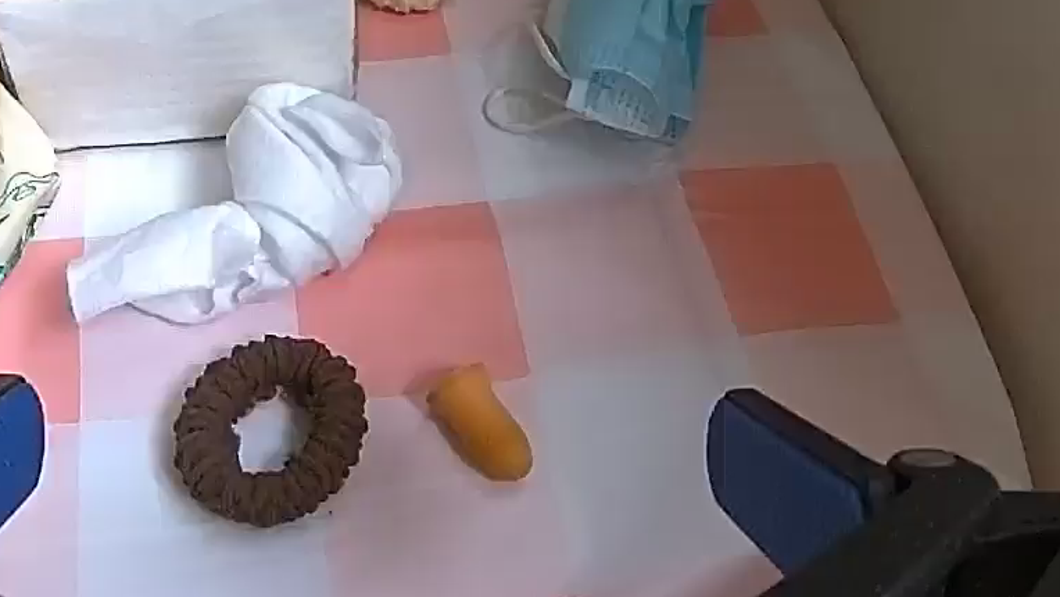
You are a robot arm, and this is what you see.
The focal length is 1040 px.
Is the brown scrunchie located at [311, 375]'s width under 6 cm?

yes

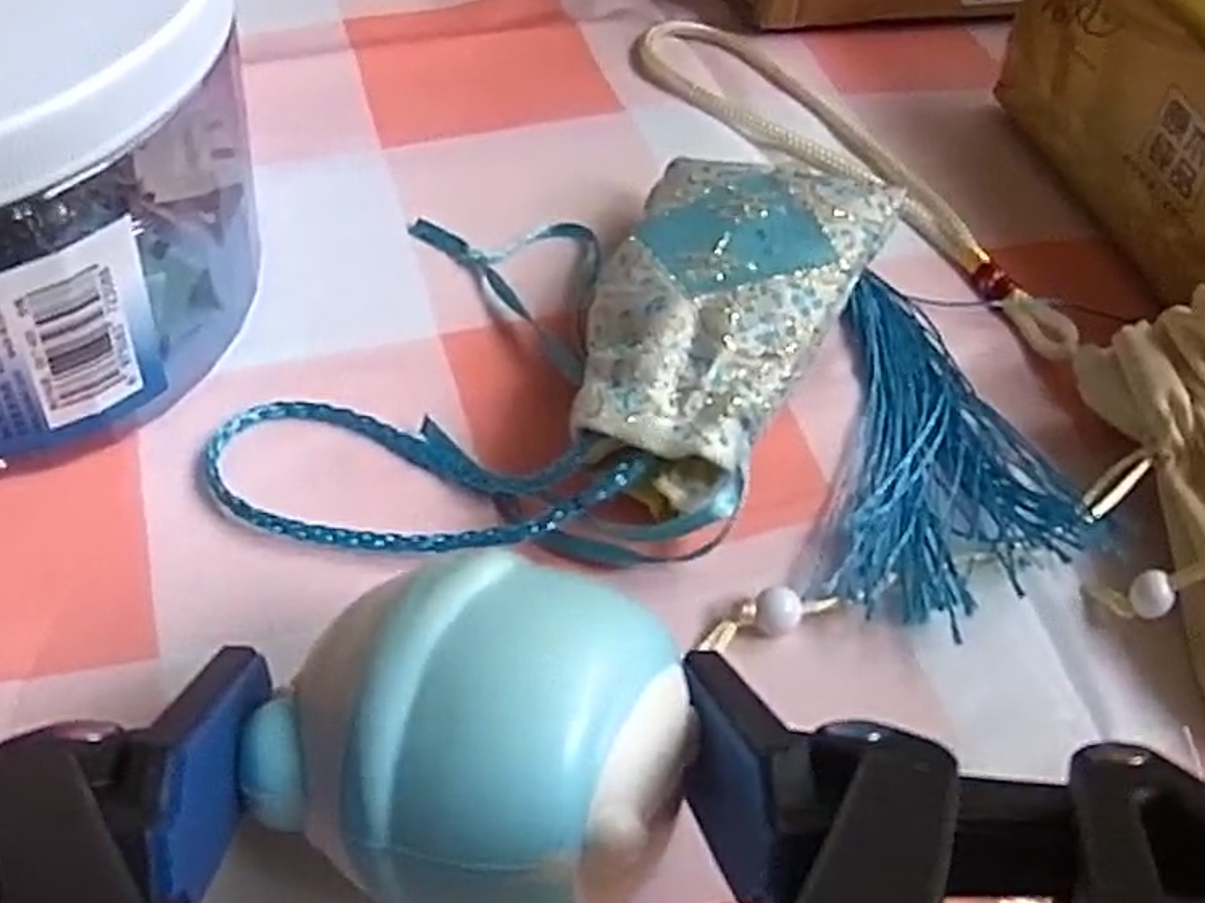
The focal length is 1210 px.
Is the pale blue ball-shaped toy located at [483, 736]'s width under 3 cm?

no

